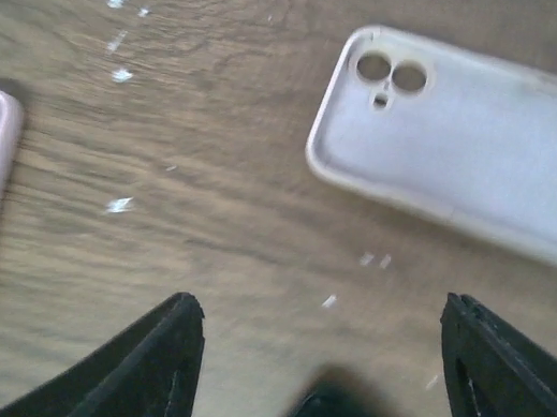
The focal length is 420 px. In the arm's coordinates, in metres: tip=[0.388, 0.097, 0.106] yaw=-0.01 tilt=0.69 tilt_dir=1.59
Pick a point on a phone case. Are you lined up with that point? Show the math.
Phone case: at (536, 162)
Spot straight below the gripper: (326, 298)
Error right in the image ≈ 0.093 m
Error up in the image ≈ 0.059 m
Image right, in the arm's axes = (cos(yaw), sin(yaw)) = (cos(-0.01), sin(-0.01)) = (1.000, -0.010)
Image up, in the arm's axes = (-sin(yaw), cos(yaw)) = (0.010, 1.000)
Move = error right × image right + error up × image up = 0.093 × (1.000, -0.010) + 0.059 × (0.010, 1.000) = (0.094, 0.058) m
Goal = tip + move = (0.388, 0.097) + (0.094, 0.058) = (0.482, 0.155) m
Distance to move = √(0.094² + 0.058²) = 0.110 m
Lined up (within 0.02 m)? 0.110 ≥ 0.02, so no
